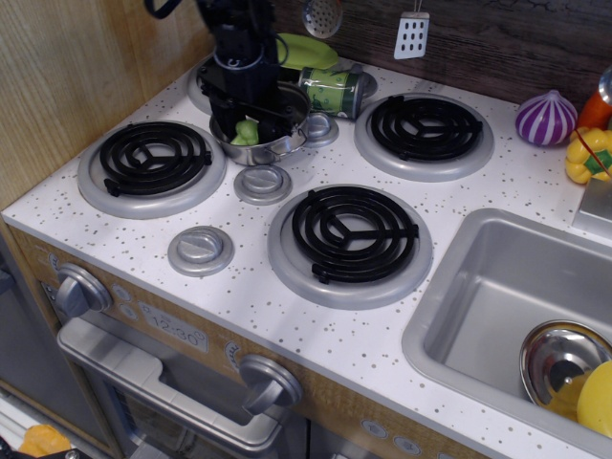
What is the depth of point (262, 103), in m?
0.502
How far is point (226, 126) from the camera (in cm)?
55.6
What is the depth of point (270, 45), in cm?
48.4
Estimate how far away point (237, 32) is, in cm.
44.0
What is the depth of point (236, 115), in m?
0.563
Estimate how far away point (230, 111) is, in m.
0.550
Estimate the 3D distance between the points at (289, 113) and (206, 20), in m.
0.101
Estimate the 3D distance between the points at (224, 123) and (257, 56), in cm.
9.9
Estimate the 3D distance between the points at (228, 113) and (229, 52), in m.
0.092
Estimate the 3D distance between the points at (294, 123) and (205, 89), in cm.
9.4
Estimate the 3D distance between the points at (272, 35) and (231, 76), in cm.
4.7
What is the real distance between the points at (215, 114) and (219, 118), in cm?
0.5
